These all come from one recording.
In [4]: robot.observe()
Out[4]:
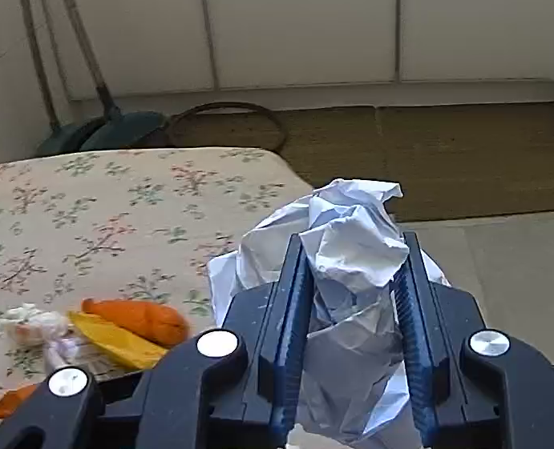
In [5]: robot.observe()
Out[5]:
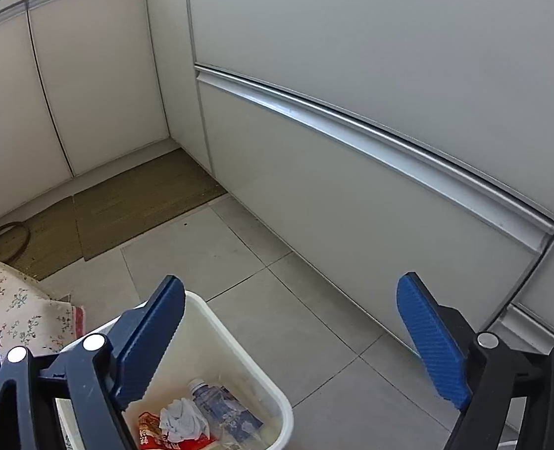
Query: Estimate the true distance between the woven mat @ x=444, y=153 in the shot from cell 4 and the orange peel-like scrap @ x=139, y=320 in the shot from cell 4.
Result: Around 0.76 meters.
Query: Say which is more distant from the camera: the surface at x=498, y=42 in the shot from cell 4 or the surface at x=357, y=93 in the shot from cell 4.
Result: The surface at x=357, y=93 in the shot from cell 4.
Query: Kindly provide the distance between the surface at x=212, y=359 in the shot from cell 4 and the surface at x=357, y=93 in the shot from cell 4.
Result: Around 1.06 meters.
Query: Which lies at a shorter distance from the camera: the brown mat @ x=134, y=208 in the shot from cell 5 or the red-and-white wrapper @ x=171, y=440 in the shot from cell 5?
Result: The red-and-white wrapper.
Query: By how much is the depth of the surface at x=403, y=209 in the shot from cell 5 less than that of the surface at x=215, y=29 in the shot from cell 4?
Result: 0.65 meters.
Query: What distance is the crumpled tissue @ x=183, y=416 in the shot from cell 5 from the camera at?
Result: Around 0.37 meters.
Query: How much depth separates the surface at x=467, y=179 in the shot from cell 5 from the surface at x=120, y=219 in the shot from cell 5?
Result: Around 0.63 meters.
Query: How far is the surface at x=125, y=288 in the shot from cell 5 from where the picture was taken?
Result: Around 0.67 meters.
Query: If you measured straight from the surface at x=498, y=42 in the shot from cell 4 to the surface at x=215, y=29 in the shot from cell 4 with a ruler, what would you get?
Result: Around 0.61 meters.
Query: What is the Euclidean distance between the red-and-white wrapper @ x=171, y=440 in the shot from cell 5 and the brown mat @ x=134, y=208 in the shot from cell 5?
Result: Around 0.72 meters.
